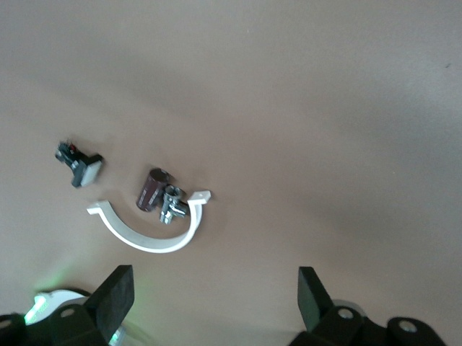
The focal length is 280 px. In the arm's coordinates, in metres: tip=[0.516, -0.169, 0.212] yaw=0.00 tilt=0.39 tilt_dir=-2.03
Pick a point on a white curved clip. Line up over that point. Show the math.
White curved clip: at (153, 244)
Spot straight below the gripper: (254, 152)
Error right in the picture ≈ -0.161 m
Error up in the picture ≈ -0.161 m
Picture right, in the arm's axes = (cos(yaw), sin(yaw)) = (cos(0.00), sin(0.00)) = (1.000, 0.000)
Picture up, in the arm's axes = (-sin(yaw), cos(yaw)) = (0.000, 1.000)
Move = error right × picture right + error up × picture up = -0.161 × (1.000, 0.000) + (-0.161) × (0.000, 1.000) = (-0.161, -0.161) m
New position = tip + move = (0.516, -0.169) + (-0.161, -0.161) = (0.355, -0.330) m
Length of the move = √((-0.161)² + (-0.161)²) = 0.228 m
Lined up to begin with (within 0.02 m)? 0.228 ≥ 0.02, so no
